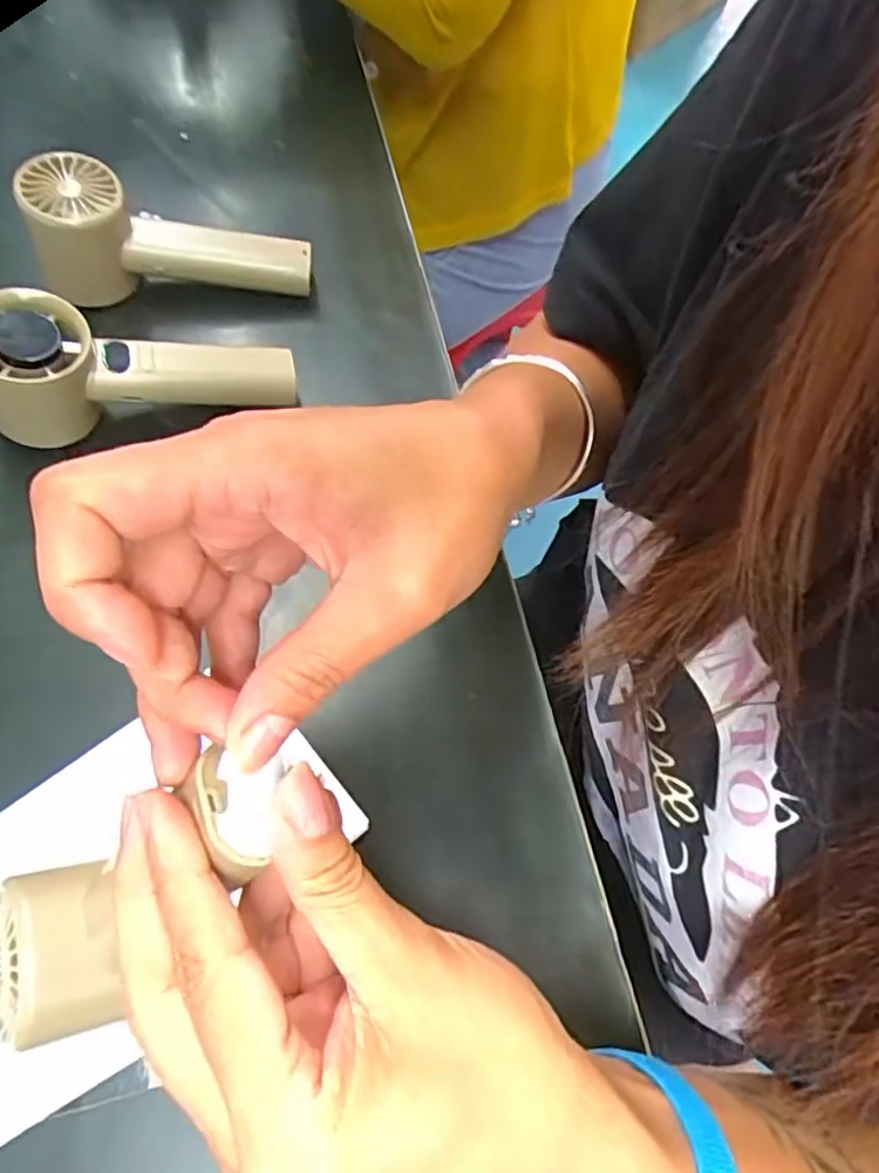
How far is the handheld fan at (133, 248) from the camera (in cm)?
41.0
